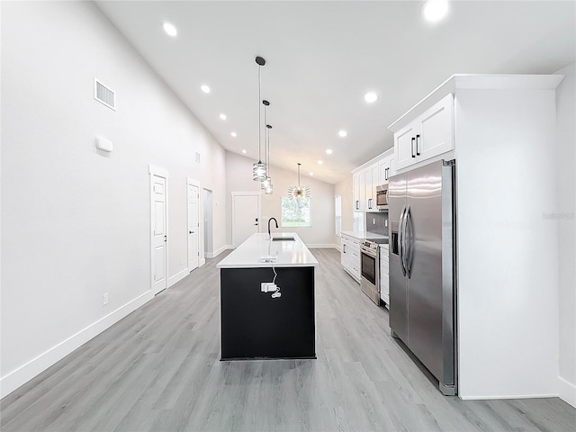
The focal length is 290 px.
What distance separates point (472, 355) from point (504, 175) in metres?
1.32

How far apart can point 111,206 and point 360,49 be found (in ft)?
11.0

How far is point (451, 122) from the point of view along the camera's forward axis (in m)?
2.10

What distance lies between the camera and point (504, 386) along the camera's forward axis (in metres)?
2.07

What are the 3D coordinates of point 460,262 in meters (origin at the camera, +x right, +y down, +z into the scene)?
(1.24, 0.33, 2.06)

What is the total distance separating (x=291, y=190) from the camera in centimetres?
1038

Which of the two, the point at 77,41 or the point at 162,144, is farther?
the point at 162,144

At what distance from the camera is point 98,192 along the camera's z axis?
3324mm

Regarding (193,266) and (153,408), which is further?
(193,266)

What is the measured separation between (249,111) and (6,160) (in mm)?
3995

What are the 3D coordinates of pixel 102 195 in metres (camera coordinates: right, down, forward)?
(-2.20, -0.24, 3.39)

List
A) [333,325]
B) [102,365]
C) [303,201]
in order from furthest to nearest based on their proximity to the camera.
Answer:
1. [303,201]
2. [333,325]
3. [102,365]

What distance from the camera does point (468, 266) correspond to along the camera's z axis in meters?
2.07

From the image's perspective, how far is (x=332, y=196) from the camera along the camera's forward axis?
35.1 ft

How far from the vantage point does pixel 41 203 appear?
8.28 feet

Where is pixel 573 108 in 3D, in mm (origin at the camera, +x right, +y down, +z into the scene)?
(1940, -730, 1946)

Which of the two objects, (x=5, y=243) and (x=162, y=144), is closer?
(x=5, y=243)

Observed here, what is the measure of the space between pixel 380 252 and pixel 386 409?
7.52ft

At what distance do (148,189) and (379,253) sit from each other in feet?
11.9

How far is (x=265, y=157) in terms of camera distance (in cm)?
965

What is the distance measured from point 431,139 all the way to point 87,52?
3668mm

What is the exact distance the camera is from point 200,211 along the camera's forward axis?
7.25 m

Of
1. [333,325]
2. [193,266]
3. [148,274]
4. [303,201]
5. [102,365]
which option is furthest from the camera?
[303,201]
